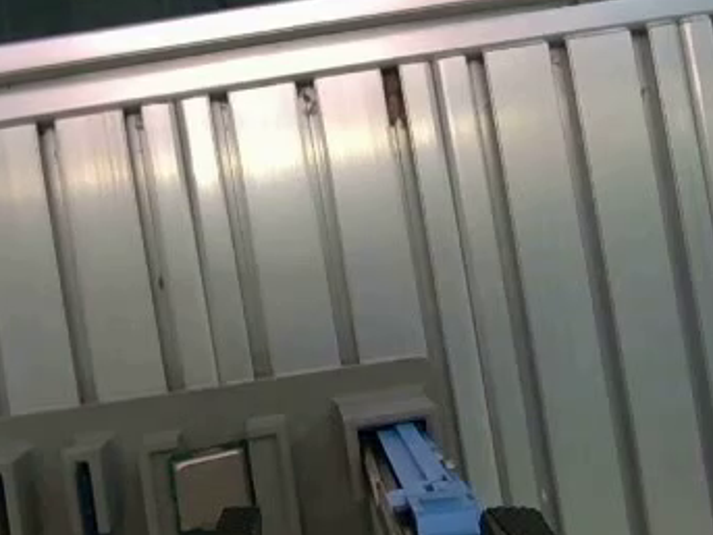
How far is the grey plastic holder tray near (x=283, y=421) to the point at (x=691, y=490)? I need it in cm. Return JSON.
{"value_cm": 19.4}
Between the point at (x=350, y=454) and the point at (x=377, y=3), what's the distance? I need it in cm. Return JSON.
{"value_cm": 20.2}
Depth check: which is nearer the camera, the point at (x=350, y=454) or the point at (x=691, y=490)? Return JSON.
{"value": "point at (x=350, y=454)"}
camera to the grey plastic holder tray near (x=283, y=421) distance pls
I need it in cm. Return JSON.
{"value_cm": 36.4}
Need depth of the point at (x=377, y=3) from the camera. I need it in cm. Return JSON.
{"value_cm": 37.7}
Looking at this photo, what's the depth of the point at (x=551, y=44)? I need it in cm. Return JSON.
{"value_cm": 39.2}
